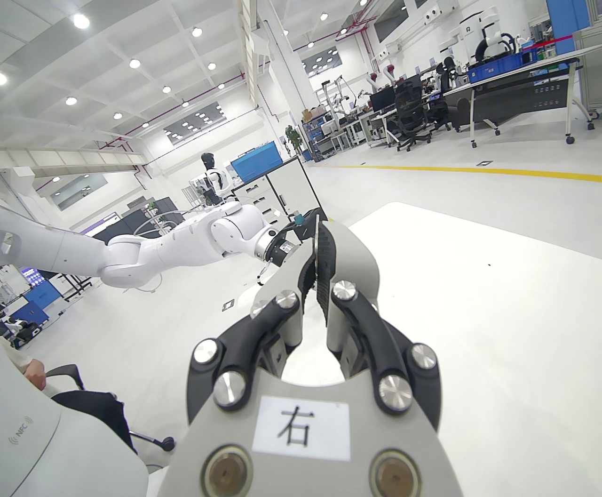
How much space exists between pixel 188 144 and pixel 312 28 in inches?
171.41

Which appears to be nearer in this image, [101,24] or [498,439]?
[498,439]

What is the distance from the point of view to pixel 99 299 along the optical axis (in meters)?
4.11

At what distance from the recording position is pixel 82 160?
474.9cm

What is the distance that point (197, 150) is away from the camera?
6.12m

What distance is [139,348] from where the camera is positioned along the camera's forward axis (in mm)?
2335

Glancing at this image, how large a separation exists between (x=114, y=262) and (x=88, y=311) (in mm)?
5044

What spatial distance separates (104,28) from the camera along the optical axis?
2.67 metres

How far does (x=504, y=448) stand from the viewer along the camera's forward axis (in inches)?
7.22

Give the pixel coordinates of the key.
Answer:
[318,249]

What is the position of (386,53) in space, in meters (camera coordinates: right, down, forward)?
(2.134, -4.860, 5.841)

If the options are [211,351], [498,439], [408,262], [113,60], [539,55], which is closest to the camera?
[211,351]

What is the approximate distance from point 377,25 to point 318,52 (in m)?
1.76

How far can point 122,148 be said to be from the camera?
226.75 inches

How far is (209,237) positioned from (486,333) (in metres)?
0.49

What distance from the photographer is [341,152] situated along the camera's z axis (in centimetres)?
652.1

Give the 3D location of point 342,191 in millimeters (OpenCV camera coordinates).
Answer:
(631, -750, 3861)

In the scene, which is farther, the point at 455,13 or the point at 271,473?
the point at 455,13
